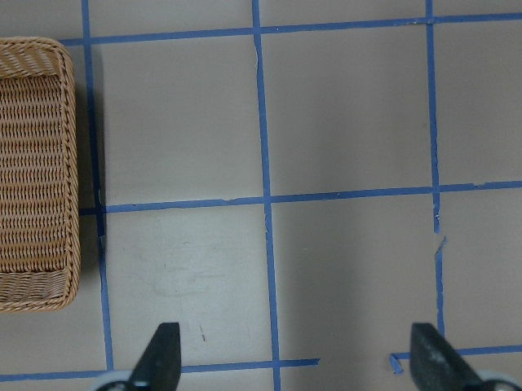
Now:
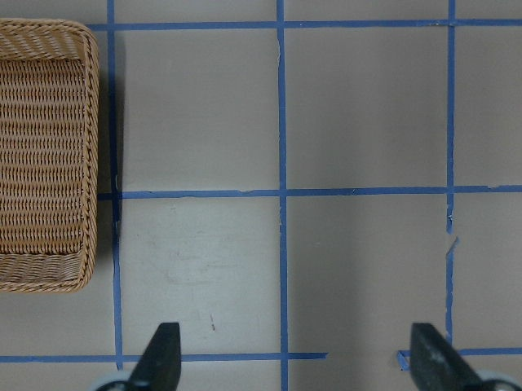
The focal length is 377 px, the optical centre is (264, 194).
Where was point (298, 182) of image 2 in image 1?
[283, 188]
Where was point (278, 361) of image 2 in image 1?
[270, 369]
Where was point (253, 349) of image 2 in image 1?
[244, 358]
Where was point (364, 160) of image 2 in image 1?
[347, 163]
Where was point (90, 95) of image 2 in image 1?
[66, 111]
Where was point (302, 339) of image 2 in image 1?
[293, 346]
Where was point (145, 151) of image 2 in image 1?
[127, 164]
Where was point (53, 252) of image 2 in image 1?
[39, 270]
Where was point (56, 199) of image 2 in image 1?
[40, 216]
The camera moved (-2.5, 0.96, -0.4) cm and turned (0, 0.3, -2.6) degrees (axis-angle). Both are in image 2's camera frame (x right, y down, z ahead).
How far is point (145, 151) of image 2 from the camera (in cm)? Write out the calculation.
In image 1: (127, 164)
Lens distortion: small
Corrected for the turn = (127, 164) rotated by (0, -0.3, 2.6) degrees = (126, 158)
Disparity in x = 126 - 145 = -19 px
Pixels from centre = 126 - 264 = -138 px
Depth = (focal length * move right - pixels from centre * move ahead) / disparity = (377 * (-2.5) - (-138) * (-0.4)) / (-19) = (-942.5 - 55.2) / (-19) = -997.7 / (-19) = 52.5 cm
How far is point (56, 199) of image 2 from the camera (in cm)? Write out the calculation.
In image 1: (40, 216)
Lens distortion: small
Corrected for the turn = (40, 216) rotated by (0, -0.3, 2.6) degrees = (37, 206)
Disparity in x = 37 - 56 = -19 px
Pixels from centre = 37 - 264 = -227 px
Depth = (focal length * move right - pixels from centre * move ahead) / disparity = (377 * (-2.5) - (-227) * (-0.4)) / (-19) = (-942.5 - 90.8) / (-19) = -1033.3 / (-19) = 54.4 cm
